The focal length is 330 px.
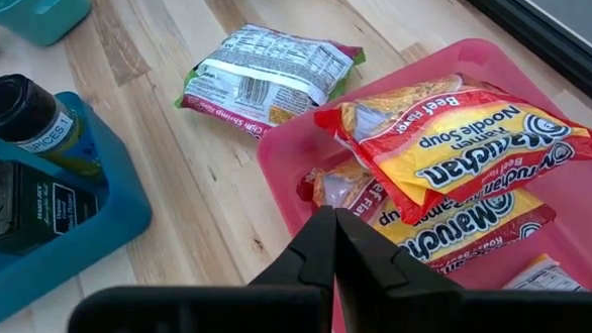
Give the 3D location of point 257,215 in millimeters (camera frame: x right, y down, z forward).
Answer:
(-32, 41, 278)

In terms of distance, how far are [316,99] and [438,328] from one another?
240mm

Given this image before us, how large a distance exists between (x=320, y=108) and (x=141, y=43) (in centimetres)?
26.7

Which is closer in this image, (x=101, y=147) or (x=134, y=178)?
(x=101, y=147)

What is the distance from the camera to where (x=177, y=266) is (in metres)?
0.27

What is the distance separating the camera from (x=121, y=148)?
310mm

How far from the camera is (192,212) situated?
11.36 inches

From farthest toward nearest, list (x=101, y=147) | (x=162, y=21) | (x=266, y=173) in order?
(x=162, y=21)
(x=101, y=147)
(x=266, y=173)

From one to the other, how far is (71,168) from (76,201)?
1.11 inches

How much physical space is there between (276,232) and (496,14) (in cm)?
29.4

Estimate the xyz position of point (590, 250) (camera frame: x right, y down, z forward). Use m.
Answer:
(0.207, 0.059, 0.224)

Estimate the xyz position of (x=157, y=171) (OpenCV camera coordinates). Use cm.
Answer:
(-13.0, 0.4, 31.1)

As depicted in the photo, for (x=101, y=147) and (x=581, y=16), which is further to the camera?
(x=581, y=16)

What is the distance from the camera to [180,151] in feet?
1.03

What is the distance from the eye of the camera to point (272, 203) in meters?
0.28

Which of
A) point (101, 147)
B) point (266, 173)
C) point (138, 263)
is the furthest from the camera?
point (138, 263)

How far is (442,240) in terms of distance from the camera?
0.643ft

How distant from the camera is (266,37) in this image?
298 mm

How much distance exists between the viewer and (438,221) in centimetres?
20.1

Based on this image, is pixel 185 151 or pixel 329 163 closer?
pixel 329 163

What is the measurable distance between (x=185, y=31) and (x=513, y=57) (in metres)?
0.34

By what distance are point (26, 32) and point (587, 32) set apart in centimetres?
57.8

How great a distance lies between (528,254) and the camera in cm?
23.0
